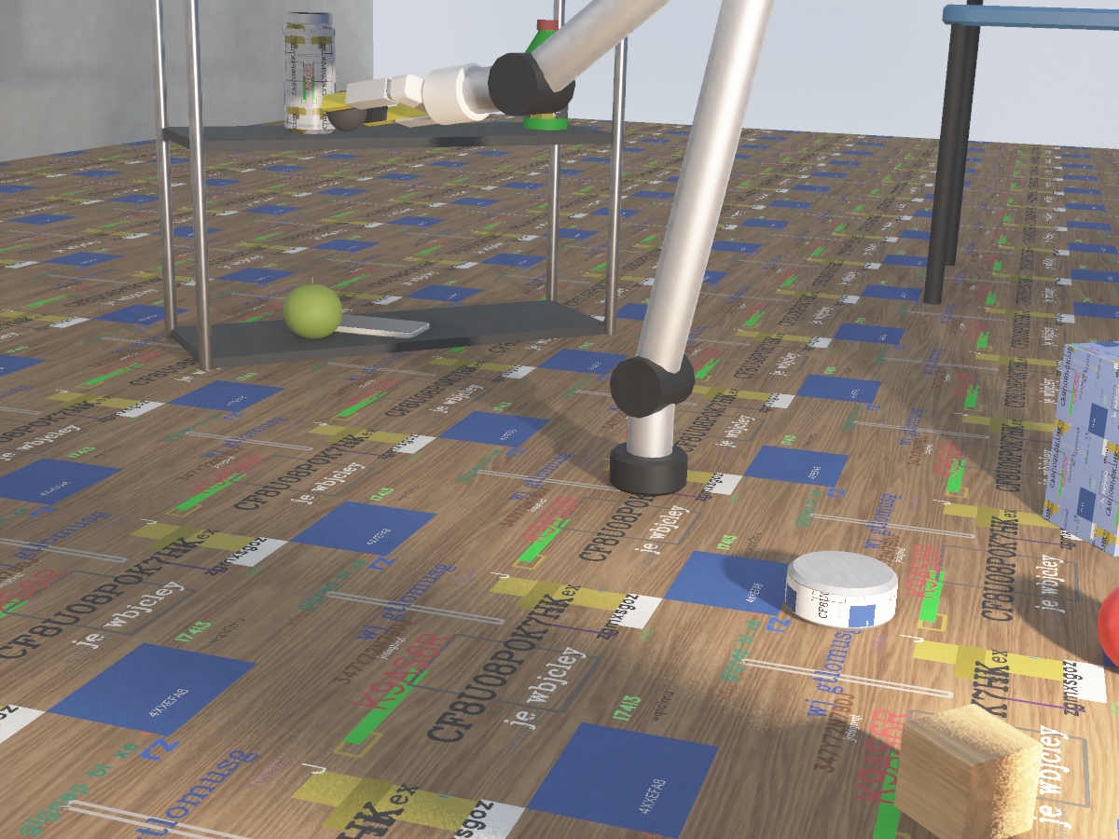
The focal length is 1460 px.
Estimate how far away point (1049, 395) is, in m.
1.798
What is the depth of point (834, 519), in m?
1.345
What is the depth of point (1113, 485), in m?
1.267
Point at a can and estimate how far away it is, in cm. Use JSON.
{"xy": [841, 590], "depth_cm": 109.7}
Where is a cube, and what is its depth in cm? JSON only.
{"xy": [968, 775], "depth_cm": 80.8}
